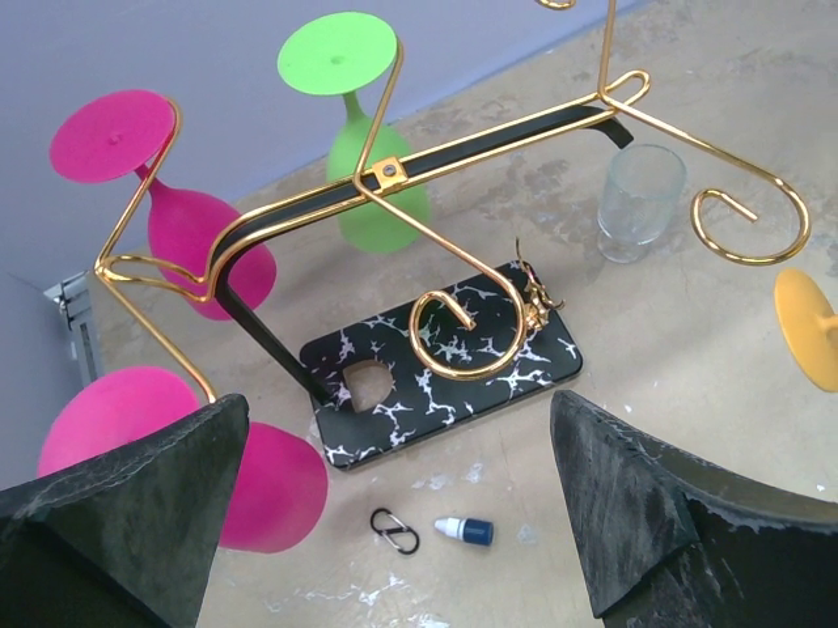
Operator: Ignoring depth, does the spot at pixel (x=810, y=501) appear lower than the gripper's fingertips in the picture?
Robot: Yes.
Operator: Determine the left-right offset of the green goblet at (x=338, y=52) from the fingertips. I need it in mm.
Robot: Maybe 45mm to the left.
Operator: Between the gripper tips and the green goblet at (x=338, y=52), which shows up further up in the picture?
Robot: In the picture, the green goblet at (x=338, y=52) appears further up.
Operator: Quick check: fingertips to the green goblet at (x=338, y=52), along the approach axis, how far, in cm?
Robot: It's 25.7cm.
